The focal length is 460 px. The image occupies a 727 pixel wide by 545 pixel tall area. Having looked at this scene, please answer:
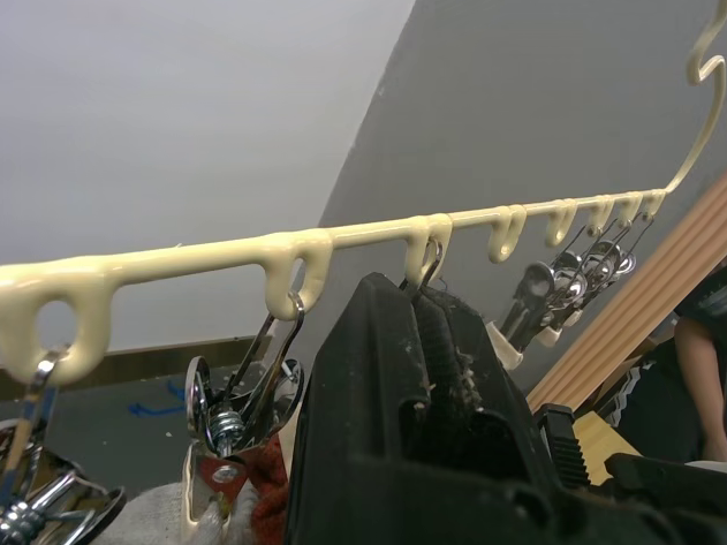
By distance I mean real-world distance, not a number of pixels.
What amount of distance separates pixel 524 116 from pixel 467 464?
80.8cm

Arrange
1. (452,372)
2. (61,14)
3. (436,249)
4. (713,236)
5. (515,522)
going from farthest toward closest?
1. (61,14)
2. (713,236)
3. (436,249)
4. (452,372)
5. (515,522)

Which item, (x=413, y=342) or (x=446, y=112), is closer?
(x=413, y=342)

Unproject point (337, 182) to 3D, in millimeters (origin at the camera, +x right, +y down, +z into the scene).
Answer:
(-65, -218, 1098)

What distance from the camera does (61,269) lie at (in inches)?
2.64

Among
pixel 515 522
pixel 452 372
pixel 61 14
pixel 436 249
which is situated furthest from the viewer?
pixel 61 14

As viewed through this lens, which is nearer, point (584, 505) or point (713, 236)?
point (584, 505)

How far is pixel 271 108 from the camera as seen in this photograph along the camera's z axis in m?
0.847

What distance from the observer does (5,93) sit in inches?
23.59

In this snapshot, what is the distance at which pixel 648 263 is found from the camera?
43.9 centimetres

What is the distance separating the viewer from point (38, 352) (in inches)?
2.81

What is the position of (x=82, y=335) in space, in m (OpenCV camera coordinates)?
(-0.047, 0.010, 0.074)

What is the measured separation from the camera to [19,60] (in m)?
0.591

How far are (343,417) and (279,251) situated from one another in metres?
0.034

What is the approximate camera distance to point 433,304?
8.6cm

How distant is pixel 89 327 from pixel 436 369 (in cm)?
5.7

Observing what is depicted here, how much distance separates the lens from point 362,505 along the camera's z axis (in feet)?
0.161

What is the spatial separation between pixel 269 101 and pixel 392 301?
842mm

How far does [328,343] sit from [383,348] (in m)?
0.011

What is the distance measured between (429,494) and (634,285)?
483mm

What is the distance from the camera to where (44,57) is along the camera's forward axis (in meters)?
0.605

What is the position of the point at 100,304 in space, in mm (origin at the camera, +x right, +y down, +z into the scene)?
(-42, 5, 72)

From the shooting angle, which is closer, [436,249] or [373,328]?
[373,328]
